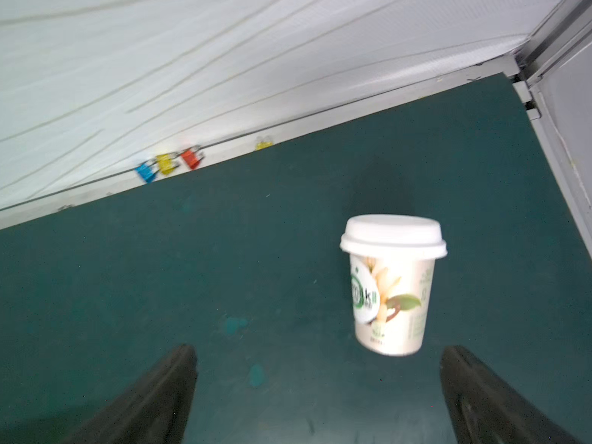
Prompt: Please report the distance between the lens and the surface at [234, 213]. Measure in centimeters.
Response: Seen from the camera, the surface at [234, 213] lies at a depth of 24.6 centimetres.

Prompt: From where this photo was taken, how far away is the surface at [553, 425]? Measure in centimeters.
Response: The distance between the lens and the surface at [553, 425] is 5.9 centimetres.

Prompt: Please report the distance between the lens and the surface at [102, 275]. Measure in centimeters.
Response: From the viewpoint of this photo, the surface at [102, 275] is 25.4 centimetres away.

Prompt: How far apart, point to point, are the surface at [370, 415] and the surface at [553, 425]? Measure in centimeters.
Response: The segment joining the surface at [370, 415] and the surface at [553, 425] has a length of 17.7 centimetres.

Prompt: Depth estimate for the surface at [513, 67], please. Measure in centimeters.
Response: By my estimate, the surface at [513, 67] is 23.1 centimetres from the camera.

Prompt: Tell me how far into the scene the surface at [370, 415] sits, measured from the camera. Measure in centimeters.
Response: The depth at the surface at [370, 415] is 20.5 centimetres.

